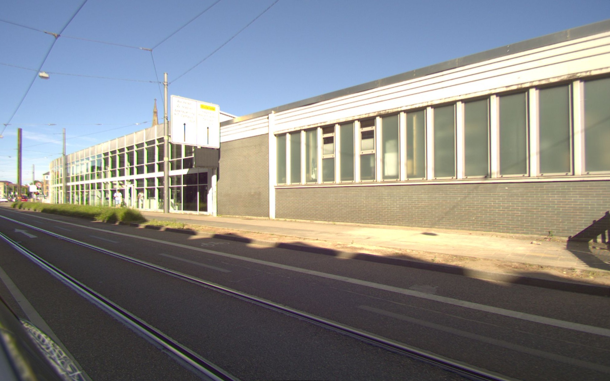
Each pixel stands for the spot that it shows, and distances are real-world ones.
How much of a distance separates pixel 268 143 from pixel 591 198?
515 inches

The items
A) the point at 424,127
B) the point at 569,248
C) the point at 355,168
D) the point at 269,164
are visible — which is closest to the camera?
the point at 569,248

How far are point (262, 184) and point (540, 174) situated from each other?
12343 millimetres

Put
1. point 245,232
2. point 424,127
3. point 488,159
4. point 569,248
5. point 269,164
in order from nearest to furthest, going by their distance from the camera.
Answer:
point 569,248 < point 488,159 < point 424,127 < point 245,232 < point 269,164

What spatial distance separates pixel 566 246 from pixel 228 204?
16.2 m

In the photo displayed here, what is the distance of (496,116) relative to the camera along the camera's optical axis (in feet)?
33.5

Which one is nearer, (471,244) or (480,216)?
(471,244)

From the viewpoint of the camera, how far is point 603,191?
28.0ft

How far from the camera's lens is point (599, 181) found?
857cm

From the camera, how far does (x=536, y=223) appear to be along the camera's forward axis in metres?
9.45

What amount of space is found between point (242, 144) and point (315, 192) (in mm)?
6240

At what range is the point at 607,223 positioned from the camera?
27.7 ft

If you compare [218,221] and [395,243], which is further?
[218,221]

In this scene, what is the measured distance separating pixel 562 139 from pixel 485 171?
211 cm

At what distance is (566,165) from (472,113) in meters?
3.03

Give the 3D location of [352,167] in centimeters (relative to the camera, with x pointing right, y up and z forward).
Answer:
(230, 92, 1390)

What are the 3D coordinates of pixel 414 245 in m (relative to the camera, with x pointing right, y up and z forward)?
(3.16, -1.51, 8.78)

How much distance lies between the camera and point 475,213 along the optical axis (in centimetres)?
1054

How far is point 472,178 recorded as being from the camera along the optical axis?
1068cm

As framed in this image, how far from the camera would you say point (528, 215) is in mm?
9609

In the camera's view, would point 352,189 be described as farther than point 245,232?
Yes

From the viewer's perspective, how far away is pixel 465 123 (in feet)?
35.7

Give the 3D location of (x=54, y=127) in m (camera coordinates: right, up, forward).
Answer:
(-15.42, 3.80, 19.87)
